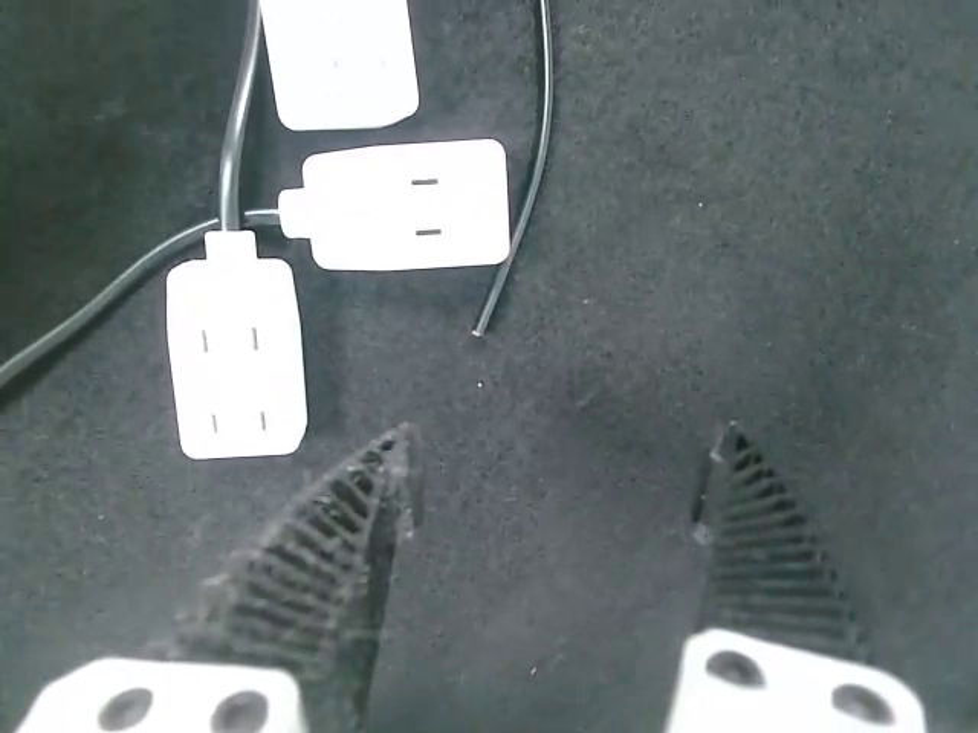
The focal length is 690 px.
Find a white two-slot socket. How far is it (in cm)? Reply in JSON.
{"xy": [396, 205], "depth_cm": 16.8}
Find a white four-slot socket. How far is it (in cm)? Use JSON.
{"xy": [236, 355], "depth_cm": 17.1}
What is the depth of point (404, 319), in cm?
19.4
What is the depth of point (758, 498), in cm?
11.1
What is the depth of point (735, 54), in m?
0.191
